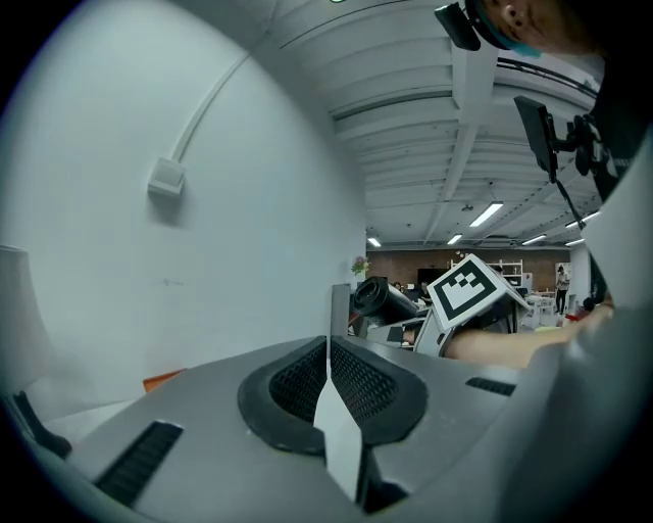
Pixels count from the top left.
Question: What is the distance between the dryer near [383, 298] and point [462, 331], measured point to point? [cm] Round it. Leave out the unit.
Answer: 12

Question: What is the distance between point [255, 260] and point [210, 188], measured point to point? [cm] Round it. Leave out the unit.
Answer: 30

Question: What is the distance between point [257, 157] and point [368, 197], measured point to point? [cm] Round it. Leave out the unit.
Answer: 265

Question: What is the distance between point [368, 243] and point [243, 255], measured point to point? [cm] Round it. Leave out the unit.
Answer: 494

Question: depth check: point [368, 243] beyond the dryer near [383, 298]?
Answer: yes

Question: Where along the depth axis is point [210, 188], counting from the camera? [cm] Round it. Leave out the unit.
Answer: 39

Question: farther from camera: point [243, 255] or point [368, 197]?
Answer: point [368, 197]

